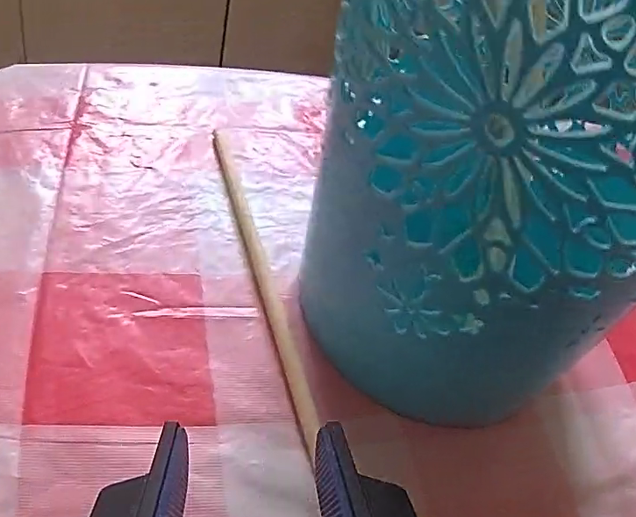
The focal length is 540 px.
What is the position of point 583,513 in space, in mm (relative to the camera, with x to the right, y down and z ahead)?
(90, 80, 148)

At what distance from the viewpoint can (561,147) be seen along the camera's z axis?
8.5 centimetres

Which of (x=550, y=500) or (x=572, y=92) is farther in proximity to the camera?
(x=550, y=500)

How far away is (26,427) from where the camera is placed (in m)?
0.12

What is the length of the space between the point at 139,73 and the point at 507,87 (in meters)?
0.23

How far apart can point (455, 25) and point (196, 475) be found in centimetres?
11.9

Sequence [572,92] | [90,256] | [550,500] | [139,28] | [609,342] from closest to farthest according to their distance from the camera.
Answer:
[572,92], [550,500], [90,256], [609,342], [139,28]

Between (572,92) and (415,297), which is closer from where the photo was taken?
(572,92)

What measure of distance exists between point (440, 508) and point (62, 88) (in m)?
0.24

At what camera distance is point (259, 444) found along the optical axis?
0.14 metres

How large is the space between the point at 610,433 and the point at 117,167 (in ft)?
0.71

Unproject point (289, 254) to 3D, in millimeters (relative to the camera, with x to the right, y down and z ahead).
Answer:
(-10, -2, 195)

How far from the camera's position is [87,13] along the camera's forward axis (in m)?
0.82

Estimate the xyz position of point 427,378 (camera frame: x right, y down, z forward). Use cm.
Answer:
(3.1, 3.2, 14.4)

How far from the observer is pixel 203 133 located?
0.23 meters

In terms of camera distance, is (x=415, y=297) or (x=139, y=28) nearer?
(x=415, y=297)

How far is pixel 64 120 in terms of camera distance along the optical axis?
0.22 metres

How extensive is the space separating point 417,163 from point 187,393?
90 millimetres

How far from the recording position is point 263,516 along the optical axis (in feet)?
0.42

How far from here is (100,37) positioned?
86.4cm

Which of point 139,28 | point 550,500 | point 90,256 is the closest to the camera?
point 550,500

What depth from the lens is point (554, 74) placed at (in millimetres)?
77

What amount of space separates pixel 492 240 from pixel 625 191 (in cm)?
3.0
